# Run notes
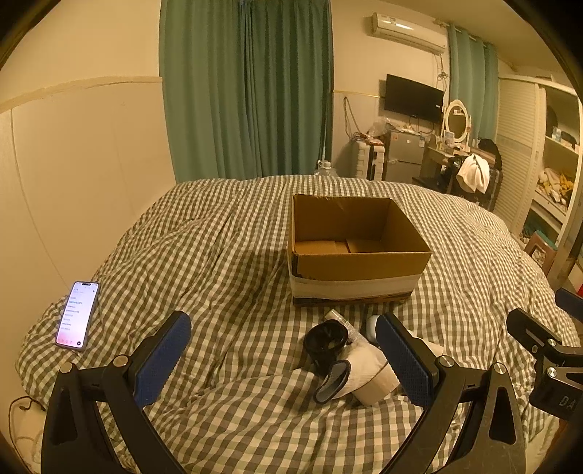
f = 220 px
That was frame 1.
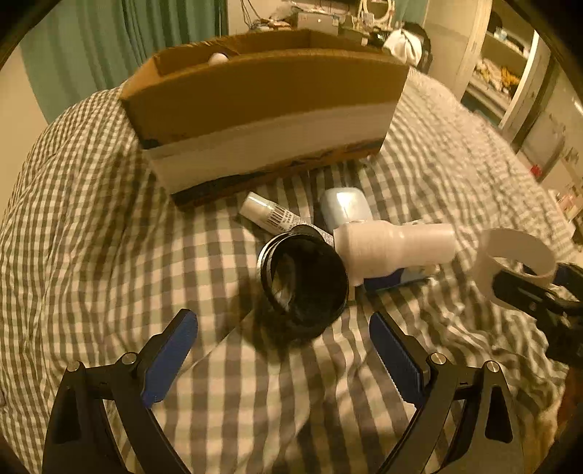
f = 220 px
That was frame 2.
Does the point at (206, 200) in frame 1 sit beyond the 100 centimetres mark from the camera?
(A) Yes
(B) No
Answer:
(B)
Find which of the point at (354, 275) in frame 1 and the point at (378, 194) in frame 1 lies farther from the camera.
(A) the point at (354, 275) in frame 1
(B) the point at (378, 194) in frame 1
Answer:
(B)
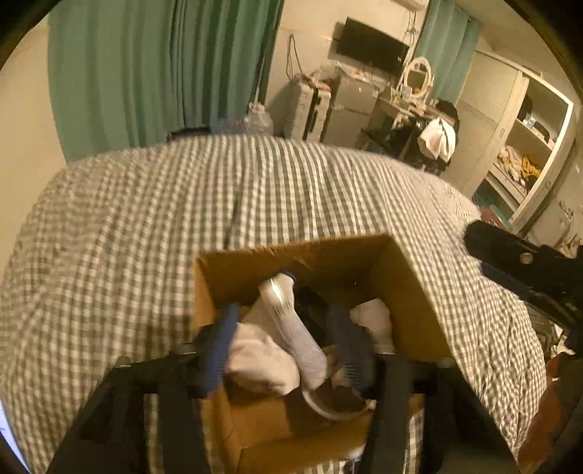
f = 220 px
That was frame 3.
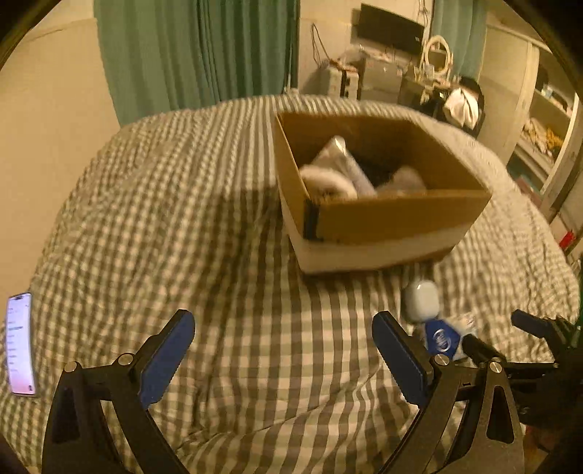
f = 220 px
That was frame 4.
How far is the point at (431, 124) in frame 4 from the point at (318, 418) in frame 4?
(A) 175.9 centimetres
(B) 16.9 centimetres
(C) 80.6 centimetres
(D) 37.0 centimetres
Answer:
(C)
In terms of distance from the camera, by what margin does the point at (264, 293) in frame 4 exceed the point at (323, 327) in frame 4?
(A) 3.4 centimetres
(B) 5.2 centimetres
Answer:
(A)
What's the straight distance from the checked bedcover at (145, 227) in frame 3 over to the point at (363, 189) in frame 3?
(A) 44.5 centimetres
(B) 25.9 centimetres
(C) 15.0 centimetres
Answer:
(A)
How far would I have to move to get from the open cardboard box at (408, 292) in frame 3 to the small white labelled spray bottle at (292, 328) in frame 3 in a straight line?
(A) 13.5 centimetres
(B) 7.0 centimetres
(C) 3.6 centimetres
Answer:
(A)
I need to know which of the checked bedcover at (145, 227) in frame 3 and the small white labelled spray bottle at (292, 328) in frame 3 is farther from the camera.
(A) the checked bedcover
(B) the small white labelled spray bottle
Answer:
(A)
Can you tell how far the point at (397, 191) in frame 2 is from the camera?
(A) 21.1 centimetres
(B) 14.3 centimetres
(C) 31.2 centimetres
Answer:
(A)
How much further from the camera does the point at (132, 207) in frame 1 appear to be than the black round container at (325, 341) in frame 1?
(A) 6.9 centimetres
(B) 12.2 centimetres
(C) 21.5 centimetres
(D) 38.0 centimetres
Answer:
(D)
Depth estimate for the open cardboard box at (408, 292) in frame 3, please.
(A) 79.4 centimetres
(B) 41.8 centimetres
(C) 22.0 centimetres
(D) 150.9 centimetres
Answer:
(C)
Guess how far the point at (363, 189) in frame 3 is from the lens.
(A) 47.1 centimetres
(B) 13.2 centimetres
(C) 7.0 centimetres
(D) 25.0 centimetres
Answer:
(A)
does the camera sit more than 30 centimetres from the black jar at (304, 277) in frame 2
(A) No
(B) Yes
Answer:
(A)
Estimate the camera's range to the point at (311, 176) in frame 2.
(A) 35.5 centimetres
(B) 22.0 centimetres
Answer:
(B)
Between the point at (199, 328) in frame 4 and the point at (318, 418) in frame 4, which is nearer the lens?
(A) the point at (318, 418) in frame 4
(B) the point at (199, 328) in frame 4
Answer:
(A)
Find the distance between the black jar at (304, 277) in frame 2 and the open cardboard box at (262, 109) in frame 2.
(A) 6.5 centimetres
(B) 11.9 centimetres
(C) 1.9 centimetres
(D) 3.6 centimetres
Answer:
(B)
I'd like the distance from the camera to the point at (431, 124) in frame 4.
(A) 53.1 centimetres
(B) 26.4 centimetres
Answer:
(A)
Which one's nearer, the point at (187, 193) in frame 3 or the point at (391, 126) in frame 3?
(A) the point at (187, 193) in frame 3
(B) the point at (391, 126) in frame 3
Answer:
(A)
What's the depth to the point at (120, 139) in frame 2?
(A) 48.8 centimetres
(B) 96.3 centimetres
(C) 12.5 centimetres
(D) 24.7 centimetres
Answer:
(D)
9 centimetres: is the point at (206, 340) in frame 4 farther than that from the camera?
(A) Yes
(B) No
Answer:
(A)
